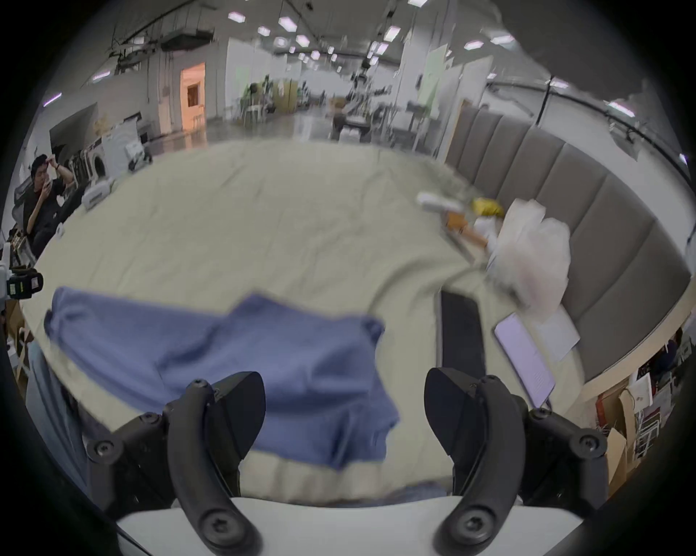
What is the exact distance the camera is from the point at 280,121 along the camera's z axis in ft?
13.083

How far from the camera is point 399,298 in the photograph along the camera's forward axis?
30.1 centimetres

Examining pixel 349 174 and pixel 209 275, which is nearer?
pixel 209 275

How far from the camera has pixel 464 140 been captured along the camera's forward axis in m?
0.706

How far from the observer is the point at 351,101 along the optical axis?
2890 mm

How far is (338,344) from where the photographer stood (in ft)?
0.749

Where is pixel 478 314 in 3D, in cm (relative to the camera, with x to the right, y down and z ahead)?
(22.0, 6.1, 30.1)

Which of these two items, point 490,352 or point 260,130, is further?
point 260,130

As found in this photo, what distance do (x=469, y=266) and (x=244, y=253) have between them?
427 mm

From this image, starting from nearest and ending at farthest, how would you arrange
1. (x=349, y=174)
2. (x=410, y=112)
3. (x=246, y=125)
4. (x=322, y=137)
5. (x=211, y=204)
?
(x=211, y=204)
(x=349, y=174)
(x=410, y=112)
(x=322, y=137)
(x=246, y=125)

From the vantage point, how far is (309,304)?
27.0 centimetres

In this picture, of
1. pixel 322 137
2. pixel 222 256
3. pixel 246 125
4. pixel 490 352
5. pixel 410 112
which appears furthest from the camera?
pixel 246 125

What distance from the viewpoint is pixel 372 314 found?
0.276 m

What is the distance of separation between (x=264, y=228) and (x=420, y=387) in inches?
14.18

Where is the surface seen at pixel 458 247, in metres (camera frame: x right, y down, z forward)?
(0.247, -0.069, 0.415)

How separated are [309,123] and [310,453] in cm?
546.4

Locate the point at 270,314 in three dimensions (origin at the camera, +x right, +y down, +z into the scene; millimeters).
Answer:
(-100, 47, 251)

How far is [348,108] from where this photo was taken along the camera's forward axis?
2.973 m

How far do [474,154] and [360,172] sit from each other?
52.1 cm

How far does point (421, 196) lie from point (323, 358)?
49.3 centimetres

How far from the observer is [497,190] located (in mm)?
560

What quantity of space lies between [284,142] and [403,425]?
42.30 inches
